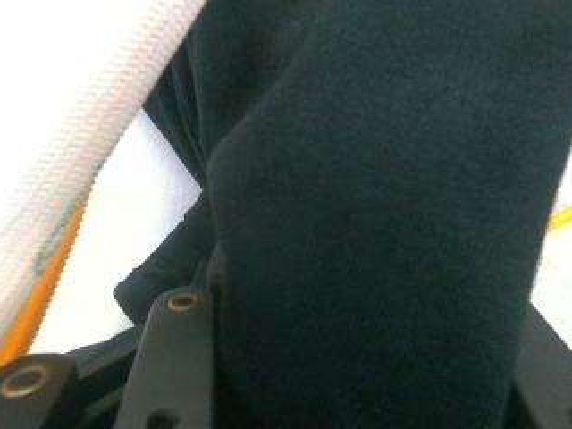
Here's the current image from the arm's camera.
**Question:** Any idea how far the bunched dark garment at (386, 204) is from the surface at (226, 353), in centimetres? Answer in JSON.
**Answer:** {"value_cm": 3.9}

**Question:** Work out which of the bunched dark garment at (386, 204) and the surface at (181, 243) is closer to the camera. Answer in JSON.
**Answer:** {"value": "bunched dark garment at (386, 204)"}

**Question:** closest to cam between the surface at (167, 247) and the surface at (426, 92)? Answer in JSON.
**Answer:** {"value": "surface at (426, 92)"}

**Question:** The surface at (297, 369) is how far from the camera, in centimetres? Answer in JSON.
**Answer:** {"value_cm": 6.5}

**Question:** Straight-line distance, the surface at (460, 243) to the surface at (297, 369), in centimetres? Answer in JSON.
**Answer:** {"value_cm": 3.3}

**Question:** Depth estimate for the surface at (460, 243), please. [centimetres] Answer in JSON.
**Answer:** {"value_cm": 5.7}

